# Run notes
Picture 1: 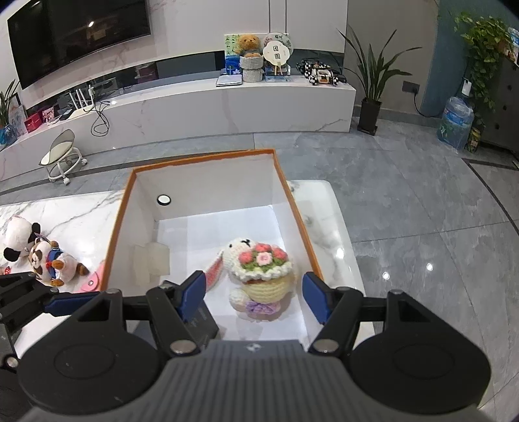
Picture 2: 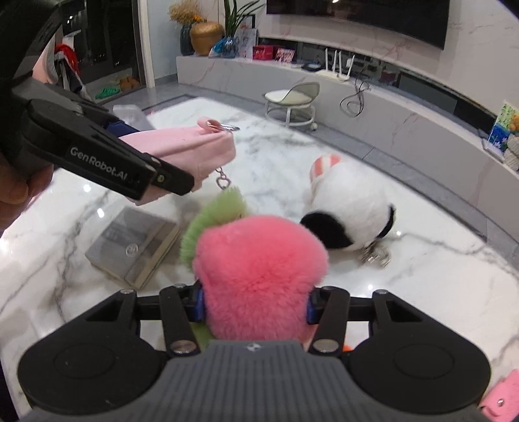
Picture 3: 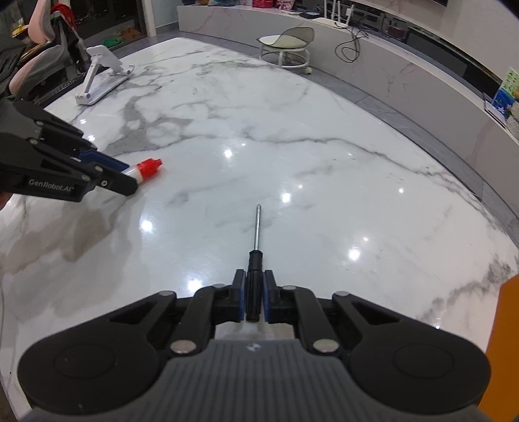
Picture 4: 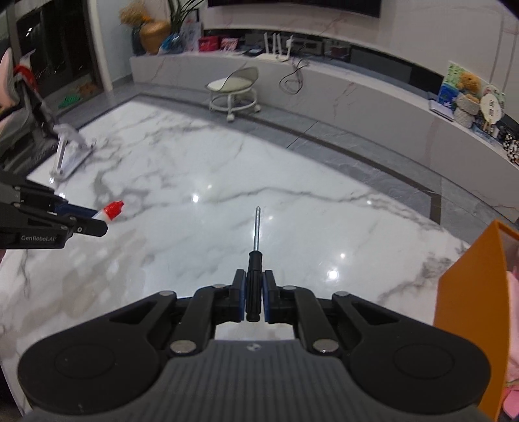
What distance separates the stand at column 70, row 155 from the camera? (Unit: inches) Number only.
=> 16.6
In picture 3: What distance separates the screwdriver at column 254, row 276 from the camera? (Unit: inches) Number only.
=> 5.5
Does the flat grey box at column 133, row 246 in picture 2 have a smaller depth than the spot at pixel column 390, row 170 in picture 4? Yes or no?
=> Yes
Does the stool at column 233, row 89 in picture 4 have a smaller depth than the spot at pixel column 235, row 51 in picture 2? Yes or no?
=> Yes
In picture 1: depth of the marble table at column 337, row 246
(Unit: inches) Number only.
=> 14.3
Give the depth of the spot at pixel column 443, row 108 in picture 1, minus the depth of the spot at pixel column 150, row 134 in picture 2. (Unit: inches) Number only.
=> 50.3
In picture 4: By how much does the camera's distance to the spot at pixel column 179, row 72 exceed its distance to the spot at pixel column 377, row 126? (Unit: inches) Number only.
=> 22.0
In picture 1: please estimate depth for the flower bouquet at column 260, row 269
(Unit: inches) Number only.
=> 9.7
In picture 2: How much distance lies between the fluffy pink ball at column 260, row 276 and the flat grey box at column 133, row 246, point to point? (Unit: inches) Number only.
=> 7.1
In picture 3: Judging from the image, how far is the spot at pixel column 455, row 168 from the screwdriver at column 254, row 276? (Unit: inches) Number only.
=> 47.6
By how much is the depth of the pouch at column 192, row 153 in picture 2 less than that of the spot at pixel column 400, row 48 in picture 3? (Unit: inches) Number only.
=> 29.2
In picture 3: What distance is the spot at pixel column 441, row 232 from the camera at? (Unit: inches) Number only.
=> 7.7
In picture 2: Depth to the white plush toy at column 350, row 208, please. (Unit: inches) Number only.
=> 7.9
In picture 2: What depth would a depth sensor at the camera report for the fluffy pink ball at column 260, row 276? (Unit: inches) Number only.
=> 3.7
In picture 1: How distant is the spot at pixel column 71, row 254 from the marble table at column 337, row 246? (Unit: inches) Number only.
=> 18.7
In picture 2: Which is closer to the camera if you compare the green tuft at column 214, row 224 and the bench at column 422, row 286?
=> green tuft
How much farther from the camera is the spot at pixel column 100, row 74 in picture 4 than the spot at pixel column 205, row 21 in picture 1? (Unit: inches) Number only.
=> 32.8
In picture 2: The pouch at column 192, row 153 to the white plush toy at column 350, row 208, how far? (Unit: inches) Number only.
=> 5.6
